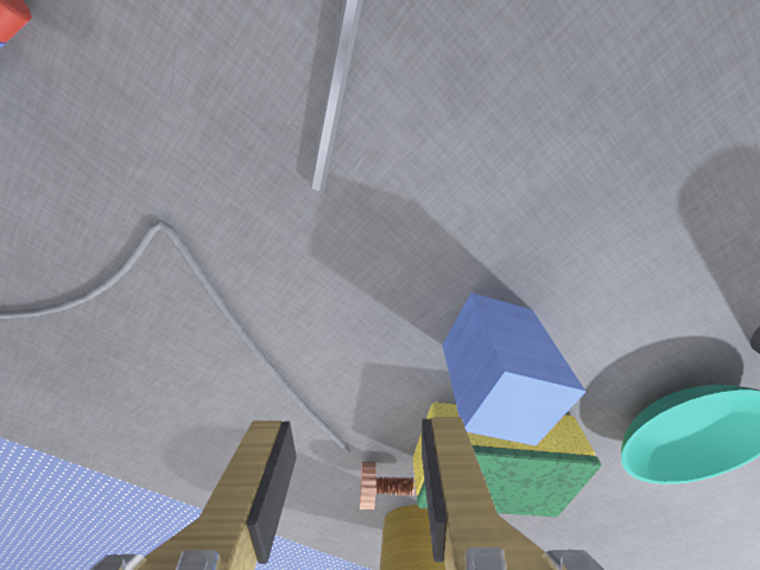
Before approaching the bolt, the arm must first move 6 mm right and 147 mm down.
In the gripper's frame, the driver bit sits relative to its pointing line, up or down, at 93 mm up.
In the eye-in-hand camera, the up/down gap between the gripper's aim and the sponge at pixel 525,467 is 98 mm down.
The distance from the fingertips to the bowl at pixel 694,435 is 268 mm.
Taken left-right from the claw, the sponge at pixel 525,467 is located 90 mm right.
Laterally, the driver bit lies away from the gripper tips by 10 mm left.
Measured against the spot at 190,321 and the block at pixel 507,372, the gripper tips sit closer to the block at pixel 507,372.
